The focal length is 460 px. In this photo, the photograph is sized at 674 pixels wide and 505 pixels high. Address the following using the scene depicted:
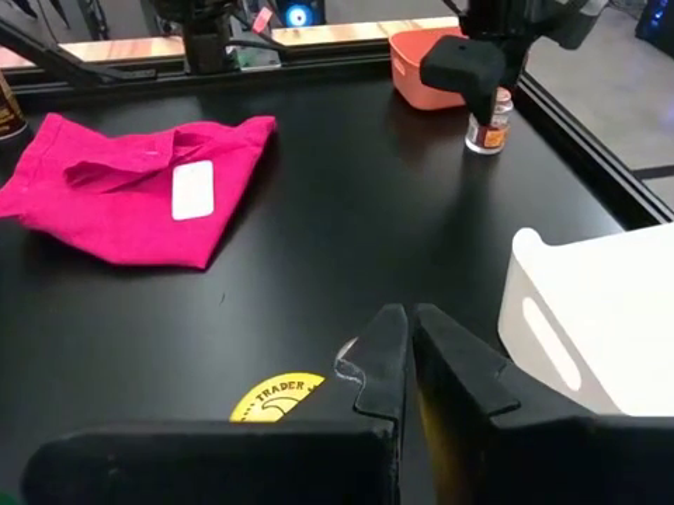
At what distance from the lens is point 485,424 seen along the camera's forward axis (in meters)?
0.059

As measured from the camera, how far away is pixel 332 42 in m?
0.631

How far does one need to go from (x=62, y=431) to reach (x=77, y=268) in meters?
0.137

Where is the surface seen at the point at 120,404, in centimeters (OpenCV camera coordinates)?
(-13.4, 9.5, 29.4)

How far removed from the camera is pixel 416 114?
536 millimetres

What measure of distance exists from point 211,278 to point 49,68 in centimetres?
36.2

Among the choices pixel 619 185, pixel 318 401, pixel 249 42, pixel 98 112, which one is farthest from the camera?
pixel 249 42

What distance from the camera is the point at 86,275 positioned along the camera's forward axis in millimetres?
370

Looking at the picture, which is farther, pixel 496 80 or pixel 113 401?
pixel 496 80

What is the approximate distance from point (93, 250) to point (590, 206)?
43.4 centimetres

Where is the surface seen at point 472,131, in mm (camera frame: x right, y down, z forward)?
(144, -128, 471)

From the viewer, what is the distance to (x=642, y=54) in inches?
105.24

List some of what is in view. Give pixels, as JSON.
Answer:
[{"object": "yellow lid", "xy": [281, 400]}]

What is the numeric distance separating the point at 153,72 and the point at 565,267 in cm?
52.3

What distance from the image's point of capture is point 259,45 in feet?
1.941

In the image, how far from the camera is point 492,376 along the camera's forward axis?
0.224 feet

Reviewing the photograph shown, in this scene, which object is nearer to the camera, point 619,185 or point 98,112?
point 619,185

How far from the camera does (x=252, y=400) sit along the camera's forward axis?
0.583 feet
